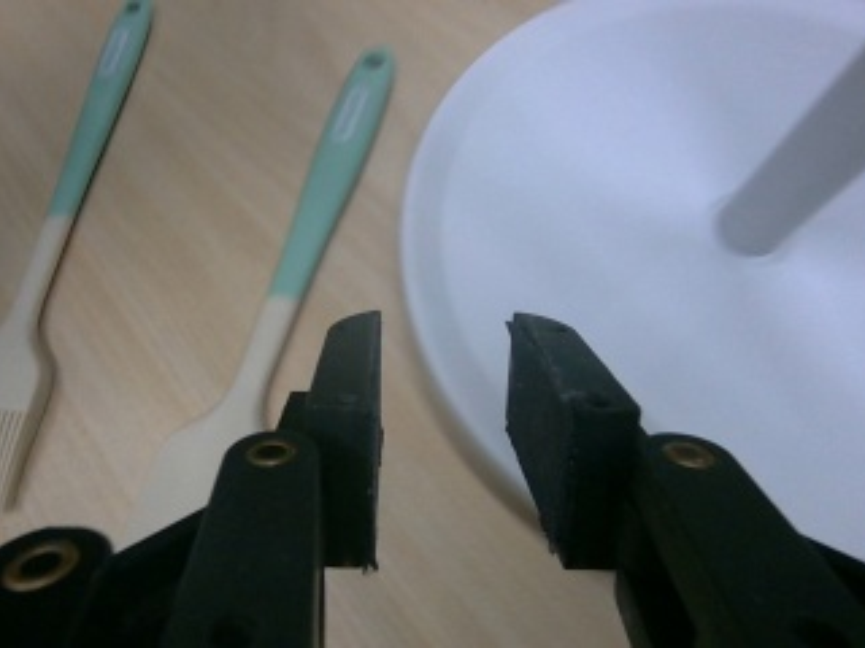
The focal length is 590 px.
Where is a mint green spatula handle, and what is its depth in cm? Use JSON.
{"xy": [355, 114], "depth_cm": 20.4}
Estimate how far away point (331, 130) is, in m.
0.204
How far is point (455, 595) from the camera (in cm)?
15.5
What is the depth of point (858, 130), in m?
0.124
